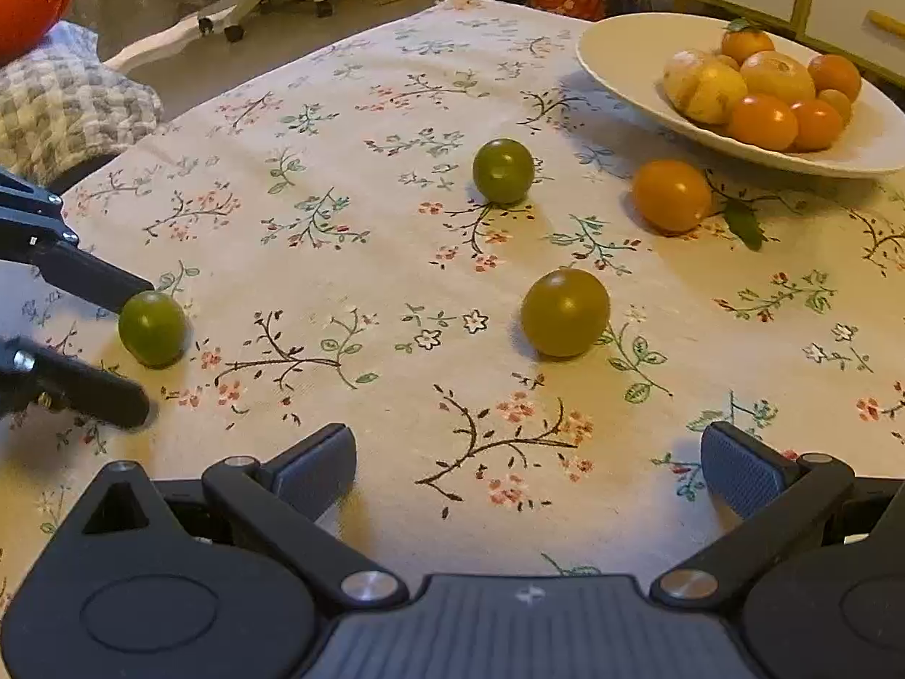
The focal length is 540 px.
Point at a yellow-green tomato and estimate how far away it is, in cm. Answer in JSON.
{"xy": [567, 304], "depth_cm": 17.3}
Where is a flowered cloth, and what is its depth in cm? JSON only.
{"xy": [902, 318], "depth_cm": 19.3}
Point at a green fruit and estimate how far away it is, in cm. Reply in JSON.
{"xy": [155, 331], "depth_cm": 15.9}
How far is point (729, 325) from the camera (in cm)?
19.5
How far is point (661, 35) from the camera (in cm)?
33.1
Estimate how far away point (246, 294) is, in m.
0.198
